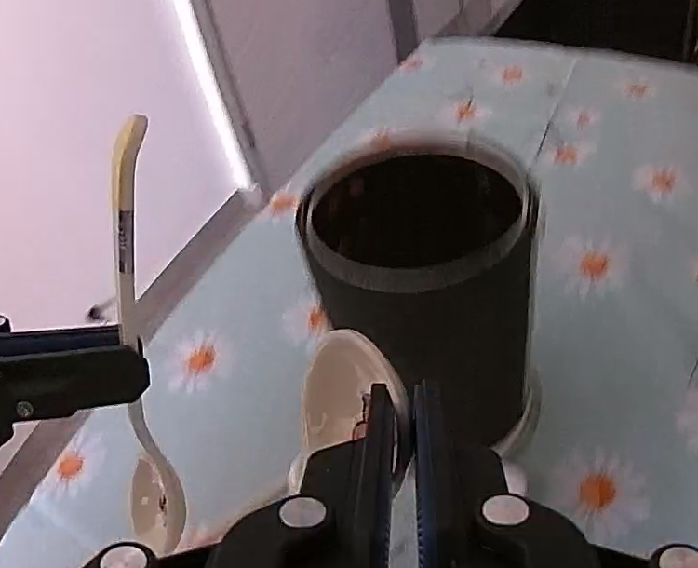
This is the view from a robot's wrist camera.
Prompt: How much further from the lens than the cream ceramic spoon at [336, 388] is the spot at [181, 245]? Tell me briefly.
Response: 1758 millimetres farther.

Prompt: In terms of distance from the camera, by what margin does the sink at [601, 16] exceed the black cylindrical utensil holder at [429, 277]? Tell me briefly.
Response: Around 718 millimetres, I think.

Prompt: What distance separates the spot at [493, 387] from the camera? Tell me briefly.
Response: The spot at [493, 387] sits about 271 millimetres away.

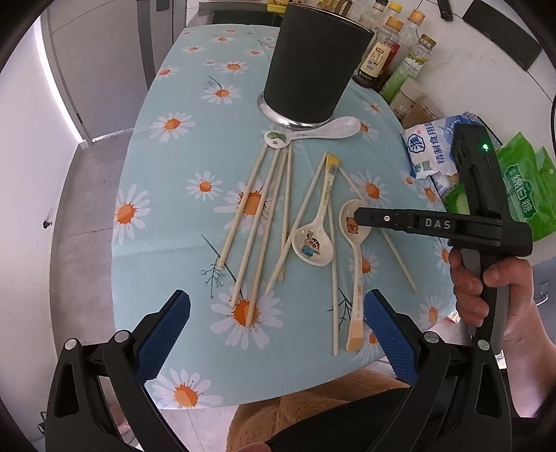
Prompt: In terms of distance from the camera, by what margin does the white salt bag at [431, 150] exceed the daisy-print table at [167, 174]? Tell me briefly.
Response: Around 76 millimetres, I think.

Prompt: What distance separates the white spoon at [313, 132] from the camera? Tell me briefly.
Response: The white spoon at [313, 132] sits about 265 millimetres away.

